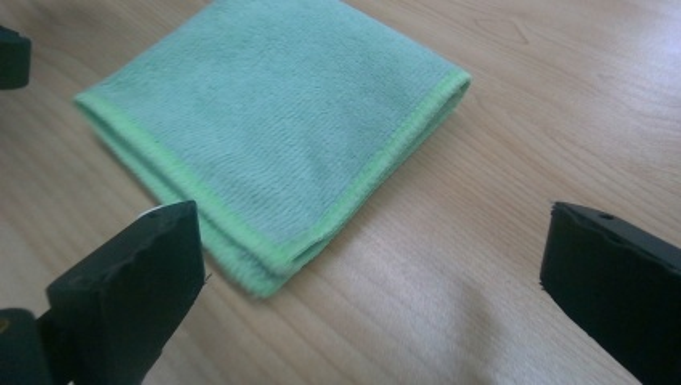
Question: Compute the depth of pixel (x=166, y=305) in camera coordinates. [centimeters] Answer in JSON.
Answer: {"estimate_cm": 7.0}

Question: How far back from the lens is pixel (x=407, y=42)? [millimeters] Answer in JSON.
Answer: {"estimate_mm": 149}

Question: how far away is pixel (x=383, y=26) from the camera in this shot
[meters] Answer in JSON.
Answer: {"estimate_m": 0.155}

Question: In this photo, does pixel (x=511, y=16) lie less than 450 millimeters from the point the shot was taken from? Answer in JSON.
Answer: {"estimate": true}

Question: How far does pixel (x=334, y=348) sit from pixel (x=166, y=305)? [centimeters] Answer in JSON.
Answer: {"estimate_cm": 6.7}

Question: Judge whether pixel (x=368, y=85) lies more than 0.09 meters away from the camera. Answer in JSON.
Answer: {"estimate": true}

